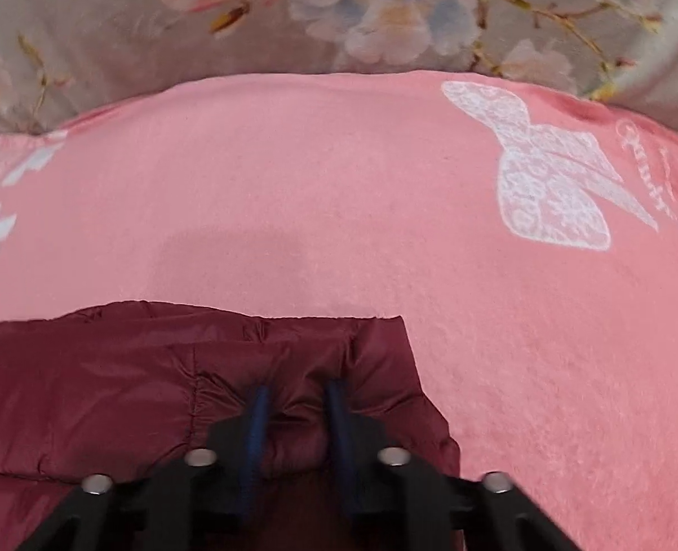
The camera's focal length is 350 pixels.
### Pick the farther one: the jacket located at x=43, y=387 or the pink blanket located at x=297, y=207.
The pink blanket.

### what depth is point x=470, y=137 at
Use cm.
29.2 centimeters.

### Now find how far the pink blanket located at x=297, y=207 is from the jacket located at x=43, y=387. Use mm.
192 millimeters.

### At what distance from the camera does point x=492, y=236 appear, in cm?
21.2 centimeters.

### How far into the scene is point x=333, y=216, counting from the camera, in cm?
22.1 centimeters.

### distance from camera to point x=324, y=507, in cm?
10.1 centimeters.

